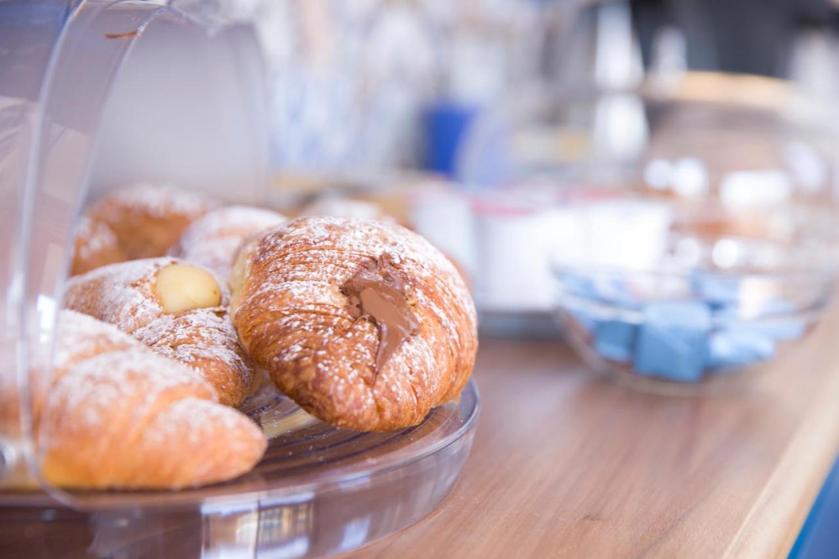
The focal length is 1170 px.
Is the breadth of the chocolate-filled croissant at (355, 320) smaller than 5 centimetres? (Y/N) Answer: N
